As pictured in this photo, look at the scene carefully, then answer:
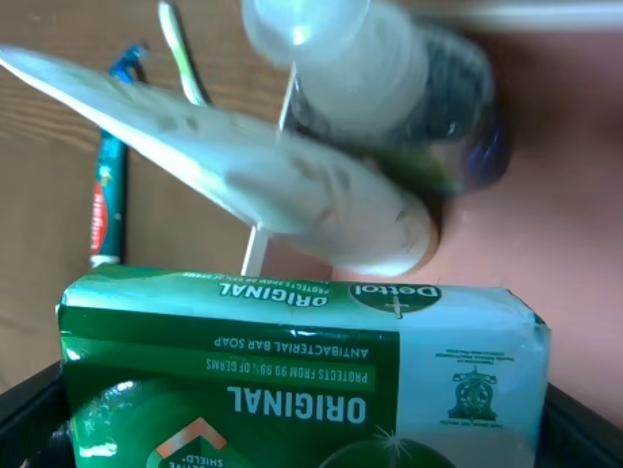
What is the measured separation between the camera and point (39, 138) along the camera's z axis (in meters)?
0.441

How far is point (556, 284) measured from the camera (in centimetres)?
21.9

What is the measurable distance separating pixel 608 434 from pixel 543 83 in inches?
8.47

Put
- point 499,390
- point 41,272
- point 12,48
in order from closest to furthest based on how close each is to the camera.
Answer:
point 499,390 → point 41,272 → point 12,48

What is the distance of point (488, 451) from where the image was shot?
71 mm

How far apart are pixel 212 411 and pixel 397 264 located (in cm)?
14.3

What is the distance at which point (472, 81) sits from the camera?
15.2 centimetres

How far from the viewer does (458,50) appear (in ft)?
0.499

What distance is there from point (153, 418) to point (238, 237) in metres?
0.241

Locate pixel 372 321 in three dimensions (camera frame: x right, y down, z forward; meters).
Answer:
(0.010, 0.014, 0.072)

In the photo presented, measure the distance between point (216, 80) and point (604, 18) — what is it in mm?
248

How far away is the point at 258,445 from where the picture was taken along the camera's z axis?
0.073 meters

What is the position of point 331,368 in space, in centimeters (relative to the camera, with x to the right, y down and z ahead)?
(0.3, 2.2, 7.1)

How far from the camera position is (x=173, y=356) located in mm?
72

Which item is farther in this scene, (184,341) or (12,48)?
(12,48)

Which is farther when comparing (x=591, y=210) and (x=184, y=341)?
(x=591, y=210)

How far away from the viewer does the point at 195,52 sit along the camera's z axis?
35.4 centimetres

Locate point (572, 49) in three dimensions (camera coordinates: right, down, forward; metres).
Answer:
(0.133, -0.094, 0.230)

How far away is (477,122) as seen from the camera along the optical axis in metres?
0.155

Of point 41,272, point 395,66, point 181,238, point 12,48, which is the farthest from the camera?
point 12,48

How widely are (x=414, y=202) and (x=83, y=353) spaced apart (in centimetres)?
15.6

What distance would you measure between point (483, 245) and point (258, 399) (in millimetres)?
194

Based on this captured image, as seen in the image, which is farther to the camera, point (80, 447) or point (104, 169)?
point (104, 169)
